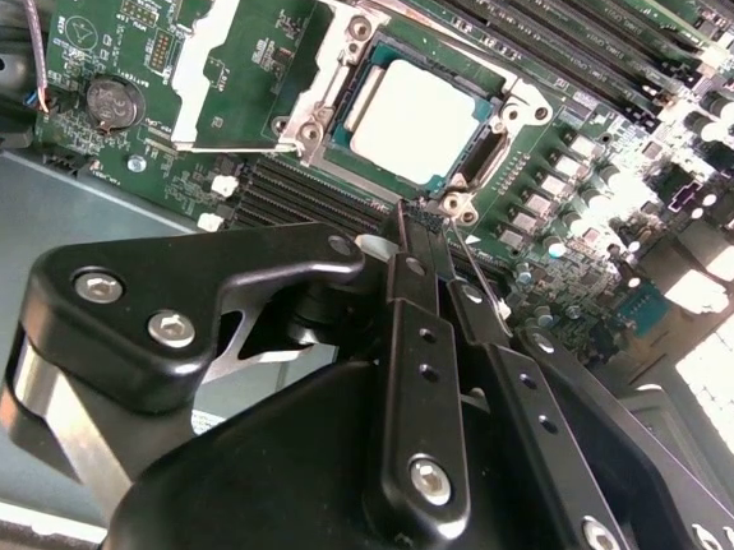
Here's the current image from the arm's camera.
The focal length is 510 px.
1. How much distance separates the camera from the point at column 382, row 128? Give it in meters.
The camera is 0.206 meters from the point at column 382, row 128.
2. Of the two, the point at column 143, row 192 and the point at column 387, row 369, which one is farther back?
The point at column 143, row 192, it's more distant.
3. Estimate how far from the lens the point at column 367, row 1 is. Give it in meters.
It's about 0.184 meters away.
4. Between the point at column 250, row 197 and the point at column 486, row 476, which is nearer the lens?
Should be the point at column 486, row 476.
